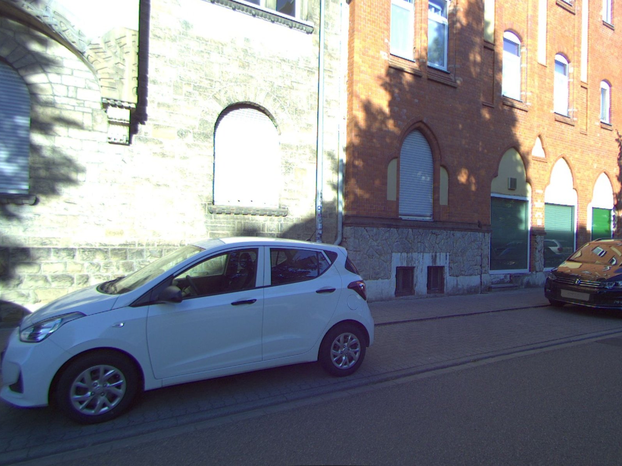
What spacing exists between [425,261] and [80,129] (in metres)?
7.58

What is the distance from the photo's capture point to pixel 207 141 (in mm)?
7299

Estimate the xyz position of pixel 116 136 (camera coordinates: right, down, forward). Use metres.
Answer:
(-3.22, -1.54, 6.60)

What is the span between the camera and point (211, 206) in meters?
7.33

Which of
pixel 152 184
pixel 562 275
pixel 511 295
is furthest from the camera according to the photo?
pixel 511 295

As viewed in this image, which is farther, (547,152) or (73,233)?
(547,152)

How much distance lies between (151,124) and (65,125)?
4.08 ft

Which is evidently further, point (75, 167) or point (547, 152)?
point (547, 152)

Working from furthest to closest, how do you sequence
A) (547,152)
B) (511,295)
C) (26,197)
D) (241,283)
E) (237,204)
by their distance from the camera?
(547,152) → (511,295) → (237,204) → (26,197) → (241,283)

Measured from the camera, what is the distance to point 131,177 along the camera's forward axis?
6.74 m

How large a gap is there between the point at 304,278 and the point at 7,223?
490cm

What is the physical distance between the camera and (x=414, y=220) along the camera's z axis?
927 centimetres

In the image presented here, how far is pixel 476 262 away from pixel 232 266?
7662 mm

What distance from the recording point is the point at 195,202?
7.24 m

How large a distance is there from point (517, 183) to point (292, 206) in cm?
785

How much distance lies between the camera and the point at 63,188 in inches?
248

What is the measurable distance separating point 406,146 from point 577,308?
5.30 m

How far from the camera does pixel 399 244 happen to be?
899 centimetres

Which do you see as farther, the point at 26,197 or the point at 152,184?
the point at 152,184

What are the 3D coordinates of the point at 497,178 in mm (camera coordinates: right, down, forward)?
(5672, -1605, 11294)

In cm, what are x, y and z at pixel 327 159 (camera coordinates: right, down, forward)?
(37, -158, 851)

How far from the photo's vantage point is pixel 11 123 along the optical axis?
618cm

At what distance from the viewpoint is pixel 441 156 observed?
32.0 feet
